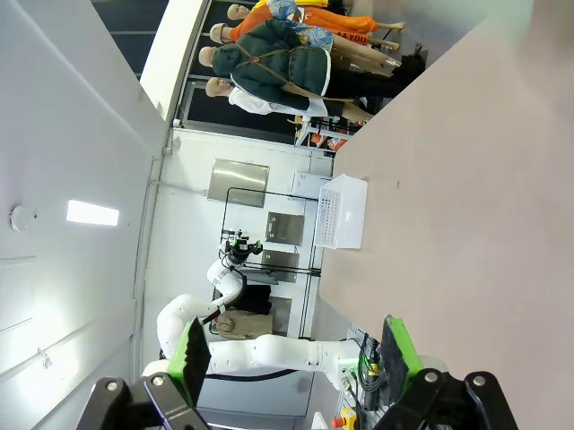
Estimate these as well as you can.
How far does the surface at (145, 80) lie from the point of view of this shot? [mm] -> 3638 millimetres
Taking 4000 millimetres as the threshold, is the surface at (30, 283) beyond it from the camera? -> no
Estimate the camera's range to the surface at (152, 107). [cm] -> 350.1 centimetres
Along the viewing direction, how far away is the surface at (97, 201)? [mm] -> 2599 millimetres
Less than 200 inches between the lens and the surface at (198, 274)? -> yes
